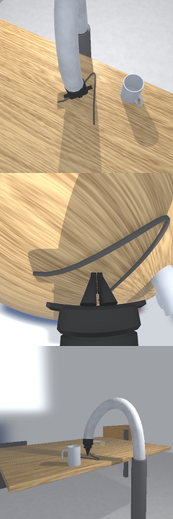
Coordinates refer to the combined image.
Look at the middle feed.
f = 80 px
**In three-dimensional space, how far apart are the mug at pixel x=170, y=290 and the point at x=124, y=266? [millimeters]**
133 mm

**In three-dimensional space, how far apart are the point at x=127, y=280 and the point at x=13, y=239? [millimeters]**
195 mm

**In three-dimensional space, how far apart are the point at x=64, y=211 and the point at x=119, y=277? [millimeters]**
132 mm

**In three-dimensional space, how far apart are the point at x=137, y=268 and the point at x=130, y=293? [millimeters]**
134 mm

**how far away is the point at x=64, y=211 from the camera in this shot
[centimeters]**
6.1 cm

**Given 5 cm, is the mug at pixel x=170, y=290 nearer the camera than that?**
no

